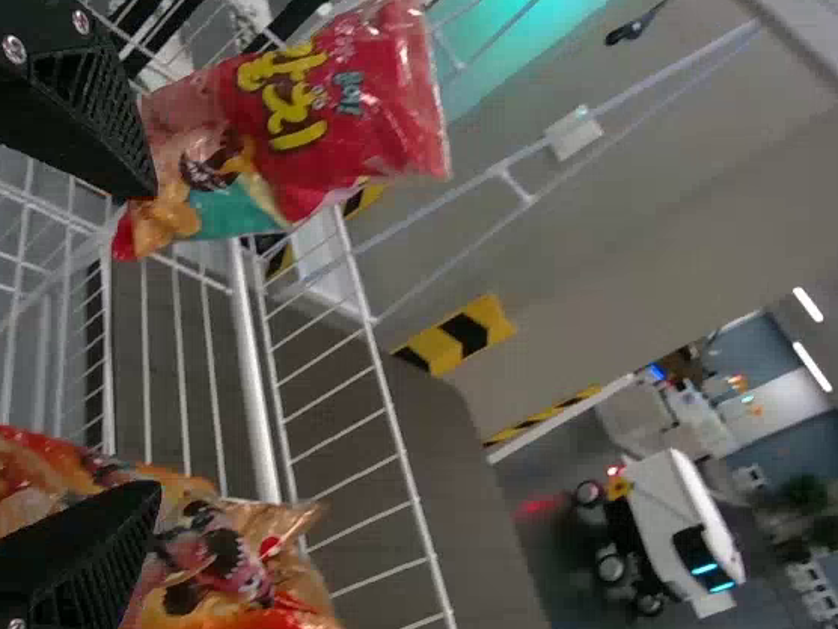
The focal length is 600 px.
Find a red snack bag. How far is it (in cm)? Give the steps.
Location: (338, 110)
Edges: (245, 134), (434, 78)
Size in pixels = √((434 - 245)² + (134 - 78)²) = 197 px
Physical size ≈ 11.6 cm
Distance = focal length · physical size / size in pixels = 600 · 11.6 / 197 = 35.3 cm
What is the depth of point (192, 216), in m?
0.358
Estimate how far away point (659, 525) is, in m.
3.368
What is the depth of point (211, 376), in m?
0.632
